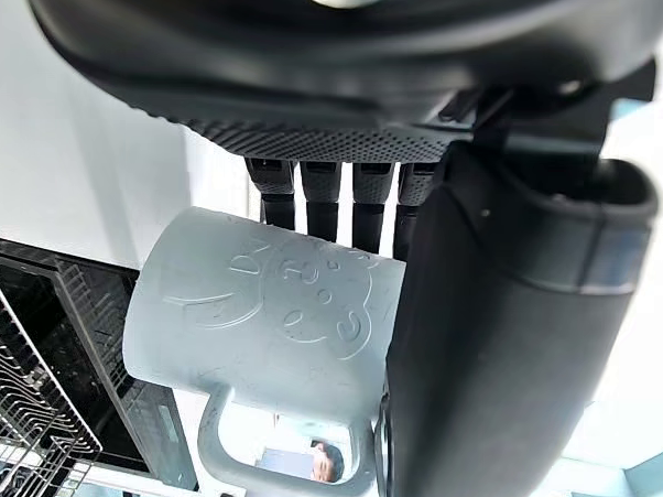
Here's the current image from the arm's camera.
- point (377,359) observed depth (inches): 4
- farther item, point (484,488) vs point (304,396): point (304,396)
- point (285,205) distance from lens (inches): 6
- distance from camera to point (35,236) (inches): 11
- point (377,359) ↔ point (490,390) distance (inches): 2
